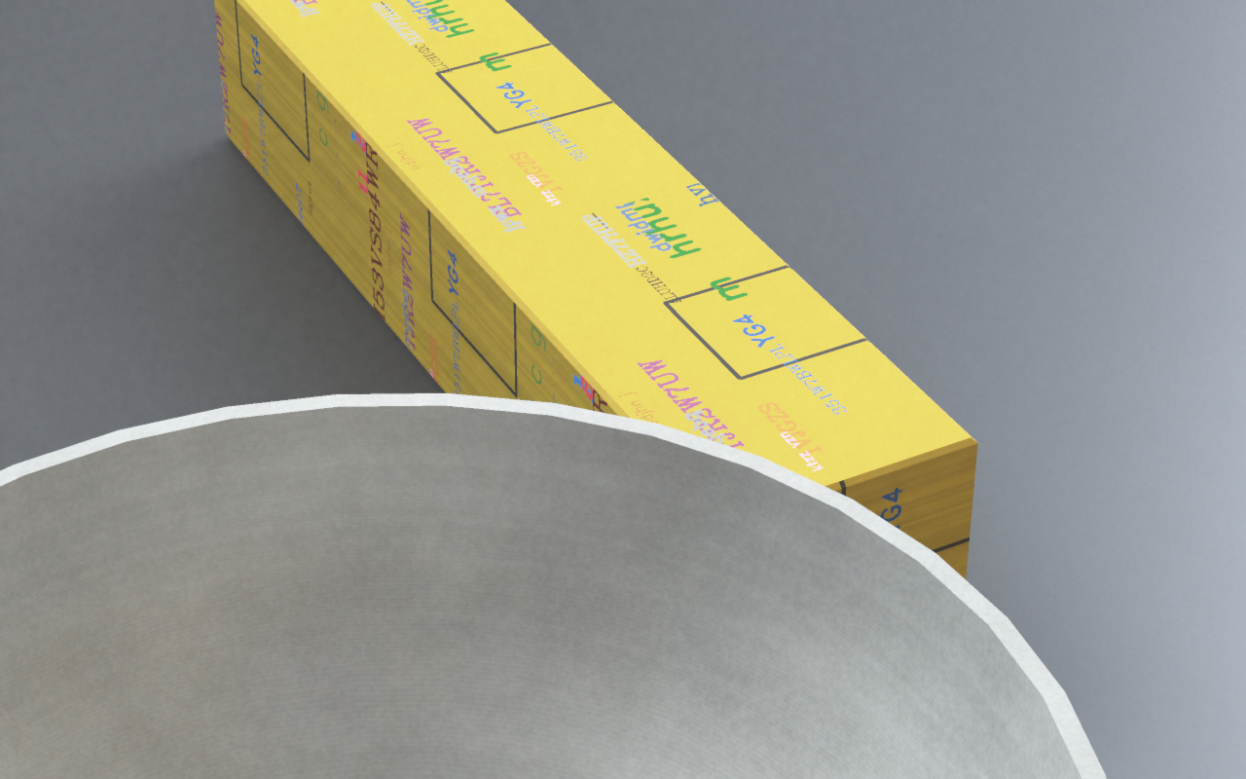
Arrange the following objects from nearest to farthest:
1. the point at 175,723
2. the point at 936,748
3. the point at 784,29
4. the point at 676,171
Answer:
the point at 936,748 → the point at 175,723 → the point at 676,171 → the point at 784,29

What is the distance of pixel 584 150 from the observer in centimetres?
53.6

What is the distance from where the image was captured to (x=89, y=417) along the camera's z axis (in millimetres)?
534

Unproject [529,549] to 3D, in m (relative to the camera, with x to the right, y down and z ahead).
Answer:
(-0.013, 0.023, 0.440)

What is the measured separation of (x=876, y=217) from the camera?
1.929 ft

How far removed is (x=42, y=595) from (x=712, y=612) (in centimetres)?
9.3

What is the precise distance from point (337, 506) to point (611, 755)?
53mm

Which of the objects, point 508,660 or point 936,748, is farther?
point 508,660

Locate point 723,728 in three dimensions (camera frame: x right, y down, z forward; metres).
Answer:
(0.014, 0.047, 0.430)

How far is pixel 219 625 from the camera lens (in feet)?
1.44

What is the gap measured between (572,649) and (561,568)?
0.039ft

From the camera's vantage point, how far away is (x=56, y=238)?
1.905 feet

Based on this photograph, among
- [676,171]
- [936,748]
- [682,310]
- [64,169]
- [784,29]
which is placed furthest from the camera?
[784,29]

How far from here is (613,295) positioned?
1.636 feet

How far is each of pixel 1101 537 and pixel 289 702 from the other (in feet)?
0.47

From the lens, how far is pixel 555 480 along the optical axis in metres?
0.44

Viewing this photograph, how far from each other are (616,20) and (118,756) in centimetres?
26.5

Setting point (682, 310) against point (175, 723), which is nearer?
point (175, 723)

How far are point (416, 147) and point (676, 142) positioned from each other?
0.09 m

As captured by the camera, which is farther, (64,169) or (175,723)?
(64,169)

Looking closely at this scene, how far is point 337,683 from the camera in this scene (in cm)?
44.2

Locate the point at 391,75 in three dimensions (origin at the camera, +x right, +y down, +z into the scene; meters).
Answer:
(-0.042, -0.057, 0.557)

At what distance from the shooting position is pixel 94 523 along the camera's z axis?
16.89 inches
